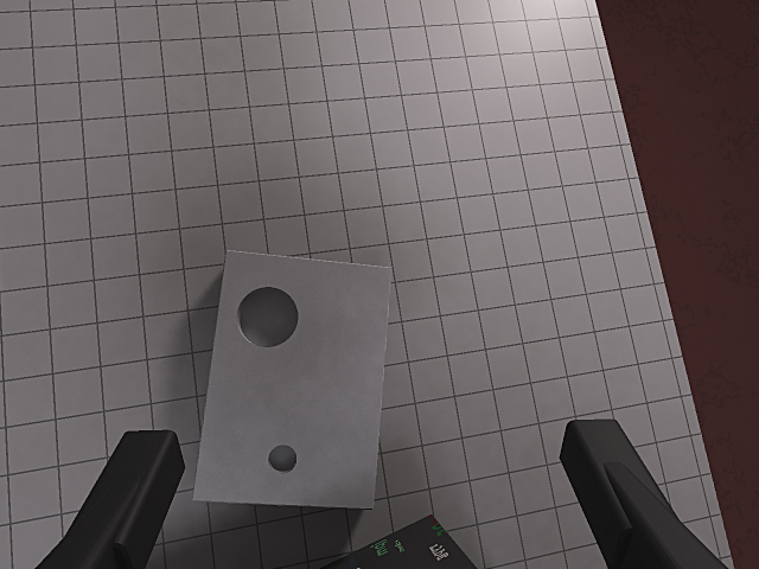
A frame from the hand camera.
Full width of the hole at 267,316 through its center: 2.6 cm
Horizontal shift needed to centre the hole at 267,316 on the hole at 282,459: 5.9 cm
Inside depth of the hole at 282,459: 0.6 cm
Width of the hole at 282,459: 1.2 cm
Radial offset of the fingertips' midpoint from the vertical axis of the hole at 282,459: 3.2 cm
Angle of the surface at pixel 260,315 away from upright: 90 degrees
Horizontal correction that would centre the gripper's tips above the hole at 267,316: 4.9 cm
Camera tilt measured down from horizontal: 78 degrees
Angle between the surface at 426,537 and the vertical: 0 degrees
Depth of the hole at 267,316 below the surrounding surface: 1.0 cm
